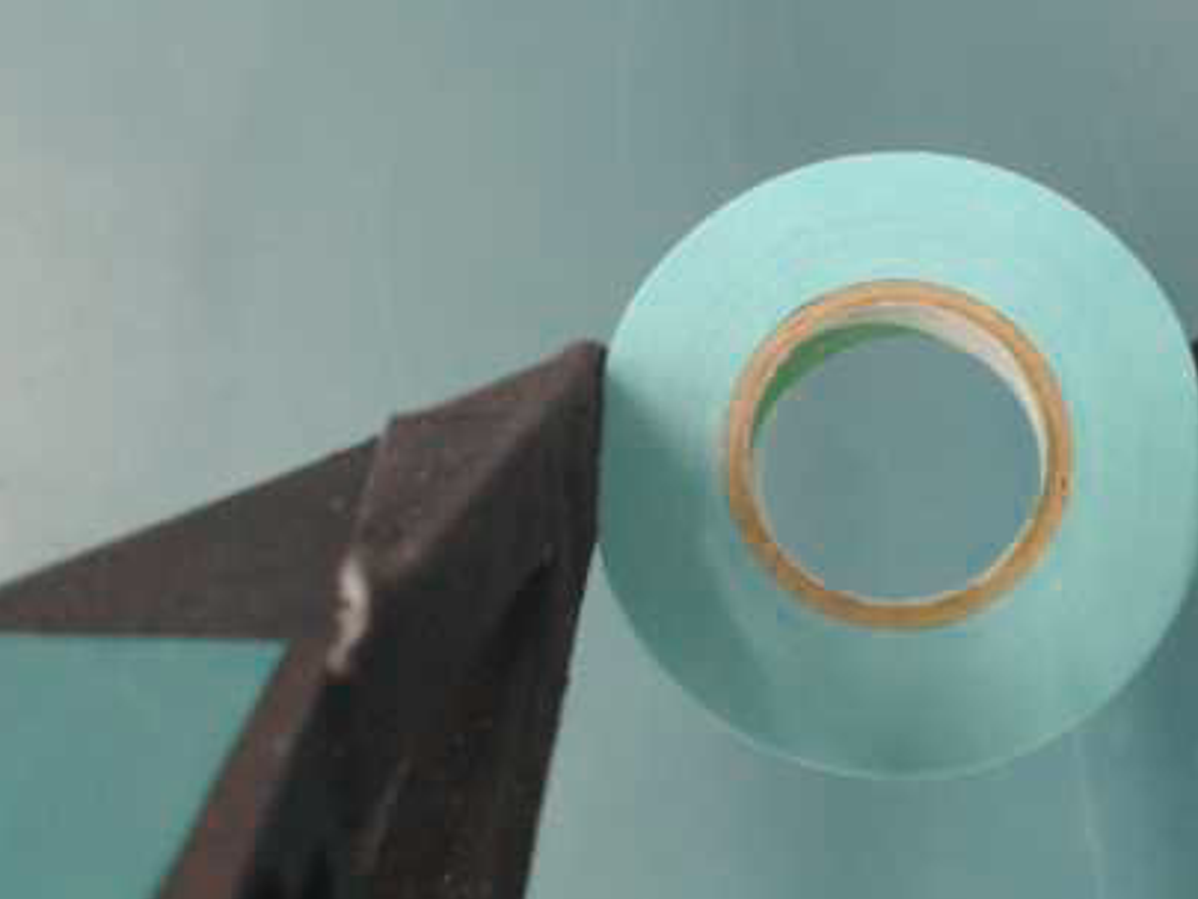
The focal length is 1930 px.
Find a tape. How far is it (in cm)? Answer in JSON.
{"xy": [843, 253], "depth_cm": 16.4}
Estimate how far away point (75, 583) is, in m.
0.097
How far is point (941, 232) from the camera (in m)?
0.163
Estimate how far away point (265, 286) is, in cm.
24.6
